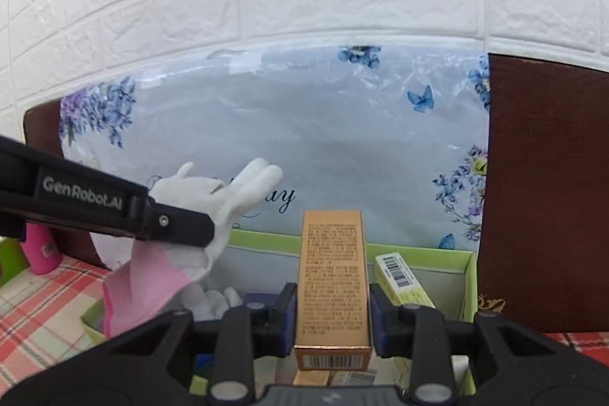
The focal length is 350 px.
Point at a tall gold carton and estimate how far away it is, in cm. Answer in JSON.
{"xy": [332, 279], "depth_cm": 13.8}
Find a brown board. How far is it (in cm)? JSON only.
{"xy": [583, 193], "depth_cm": 22.5}
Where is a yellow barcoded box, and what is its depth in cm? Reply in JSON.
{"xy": [400, 280], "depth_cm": 24.4}
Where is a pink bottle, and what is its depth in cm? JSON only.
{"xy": [42, 250], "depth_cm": 41.9}
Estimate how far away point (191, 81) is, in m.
0.28
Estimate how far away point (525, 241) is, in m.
0.26
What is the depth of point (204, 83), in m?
0.28
